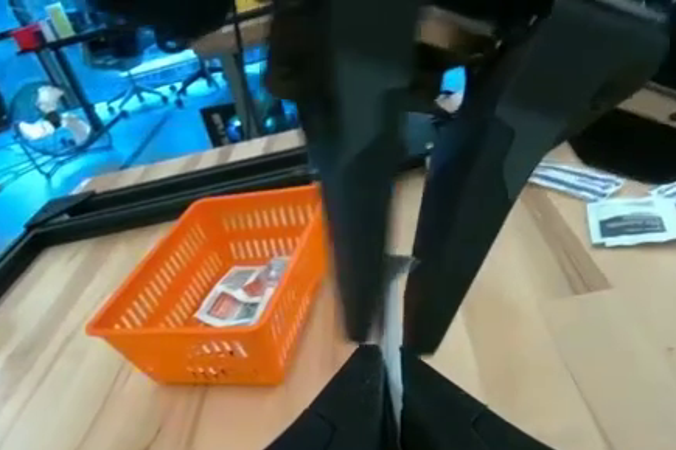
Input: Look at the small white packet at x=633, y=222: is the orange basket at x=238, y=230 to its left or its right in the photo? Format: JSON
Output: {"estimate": "left"}
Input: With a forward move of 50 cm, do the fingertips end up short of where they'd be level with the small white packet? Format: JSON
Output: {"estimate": false}
